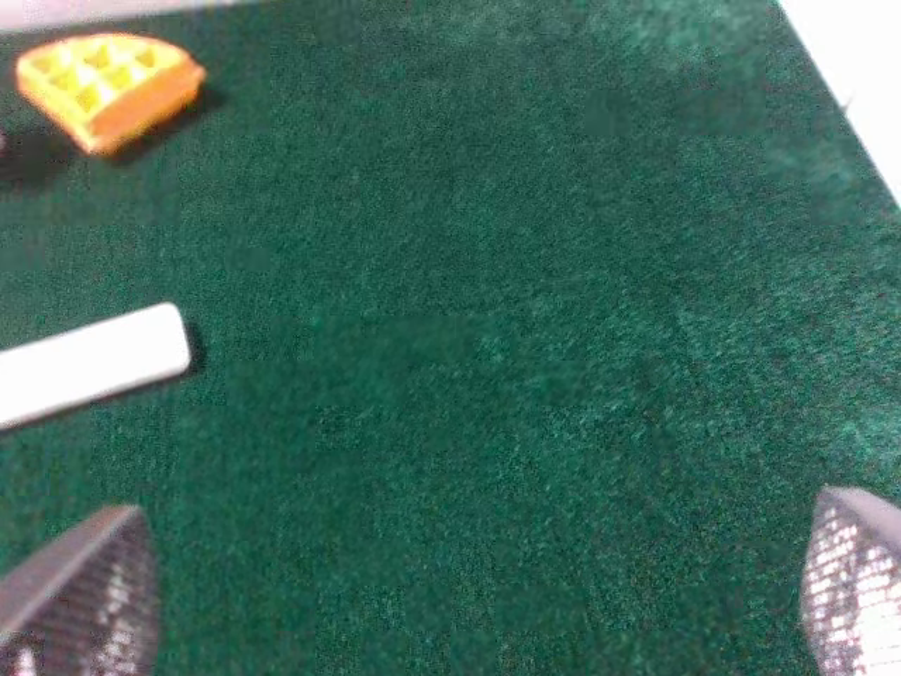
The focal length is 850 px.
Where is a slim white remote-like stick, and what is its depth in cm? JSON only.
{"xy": [86, 365], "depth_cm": 44.2}
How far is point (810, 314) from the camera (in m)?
0.455
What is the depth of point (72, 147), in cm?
54.2
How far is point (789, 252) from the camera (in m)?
0.478
